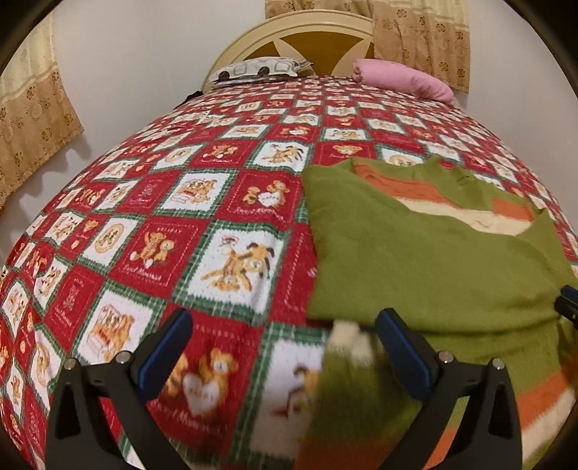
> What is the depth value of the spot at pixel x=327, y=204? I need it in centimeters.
17
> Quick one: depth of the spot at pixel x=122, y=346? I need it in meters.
0.13
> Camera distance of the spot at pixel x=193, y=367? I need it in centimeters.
12
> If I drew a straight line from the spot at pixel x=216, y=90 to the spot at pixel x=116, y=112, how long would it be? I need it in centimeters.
86
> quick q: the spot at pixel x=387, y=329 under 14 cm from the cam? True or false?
true
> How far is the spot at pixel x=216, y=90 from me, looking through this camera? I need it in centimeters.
108
